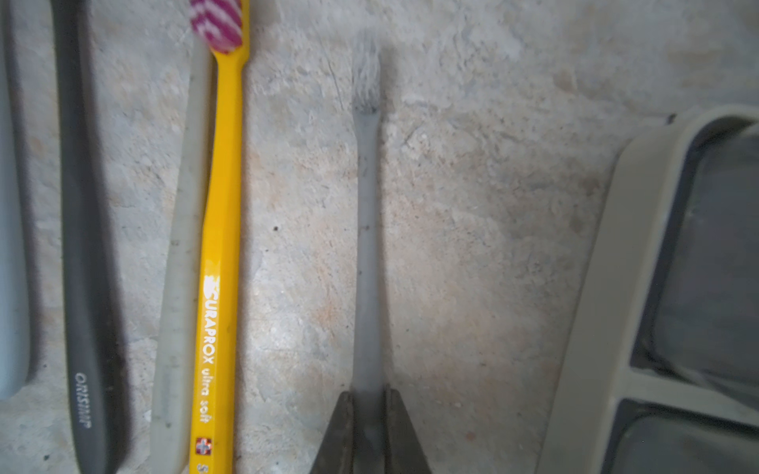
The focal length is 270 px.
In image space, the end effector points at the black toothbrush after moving up.
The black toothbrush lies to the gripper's left.
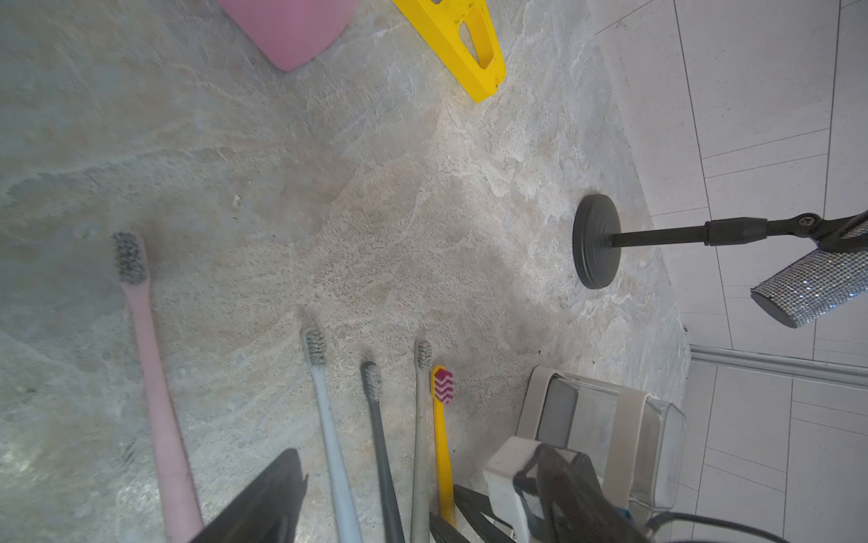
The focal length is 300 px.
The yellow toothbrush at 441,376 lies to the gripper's right.
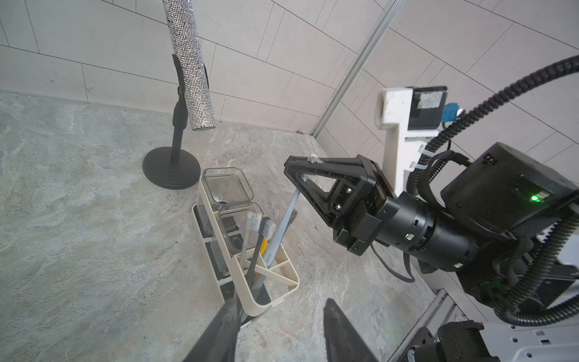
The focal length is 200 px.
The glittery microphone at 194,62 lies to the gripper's left.
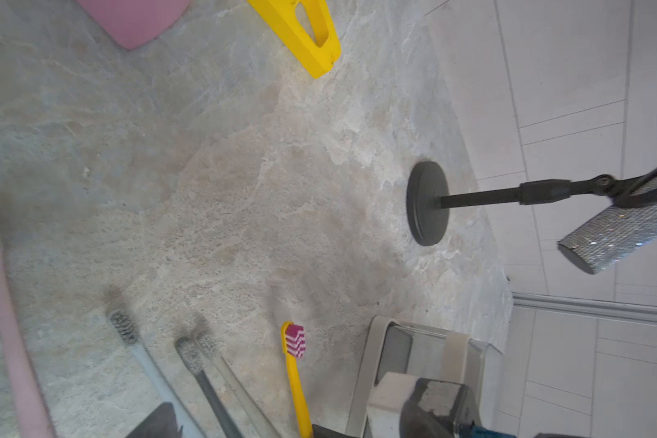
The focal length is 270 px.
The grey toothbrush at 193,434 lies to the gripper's left.
